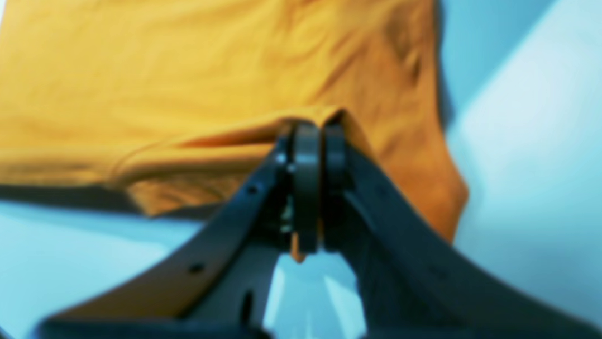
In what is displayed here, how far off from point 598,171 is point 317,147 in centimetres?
15.2

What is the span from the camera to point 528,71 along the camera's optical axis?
16.5cm

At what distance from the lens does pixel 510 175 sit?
15.9 cm

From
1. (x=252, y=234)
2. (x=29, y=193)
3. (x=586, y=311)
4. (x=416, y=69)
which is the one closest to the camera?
(x=252, y=234)

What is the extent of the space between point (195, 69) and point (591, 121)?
275 mm

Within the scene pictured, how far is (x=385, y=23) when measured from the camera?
204mm

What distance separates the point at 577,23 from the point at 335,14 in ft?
0.483

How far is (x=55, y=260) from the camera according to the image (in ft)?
0.930

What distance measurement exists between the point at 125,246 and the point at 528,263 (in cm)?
27.6

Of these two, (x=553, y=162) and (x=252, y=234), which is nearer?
(x=252, y=234)

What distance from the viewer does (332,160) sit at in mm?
90

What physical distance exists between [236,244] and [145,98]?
26.2 cm

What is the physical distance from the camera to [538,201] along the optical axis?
15.1 centimetres

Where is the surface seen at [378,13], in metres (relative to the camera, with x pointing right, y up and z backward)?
(0.054, 0.108, -0.208)

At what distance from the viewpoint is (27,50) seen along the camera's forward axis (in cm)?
39.0

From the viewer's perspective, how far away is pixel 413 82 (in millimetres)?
187

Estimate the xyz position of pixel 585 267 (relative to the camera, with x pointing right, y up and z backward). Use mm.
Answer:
(135, -47, -138)

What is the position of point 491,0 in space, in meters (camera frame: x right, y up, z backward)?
(0.118, 0.105, -0.181)

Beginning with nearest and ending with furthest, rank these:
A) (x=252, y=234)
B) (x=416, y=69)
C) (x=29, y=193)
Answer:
(x=252, y=234) < (x=416, y=69) < (x=29, y=193)

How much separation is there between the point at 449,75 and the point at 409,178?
0.074 m

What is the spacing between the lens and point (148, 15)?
312mm

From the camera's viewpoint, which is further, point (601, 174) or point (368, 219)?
point (601, 174)

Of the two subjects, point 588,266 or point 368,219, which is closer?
point 368,219
